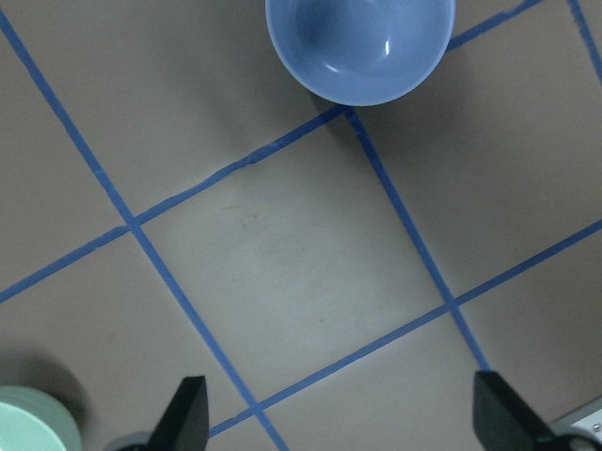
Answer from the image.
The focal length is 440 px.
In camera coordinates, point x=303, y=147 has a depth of forty-three centimetres.
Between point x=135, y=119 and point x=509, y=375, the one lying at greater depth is point x=509, y=375.
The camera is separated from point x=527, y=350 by forty-eight centimetres.
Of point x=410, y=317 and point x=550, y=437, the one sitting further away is point x=410, y=317.
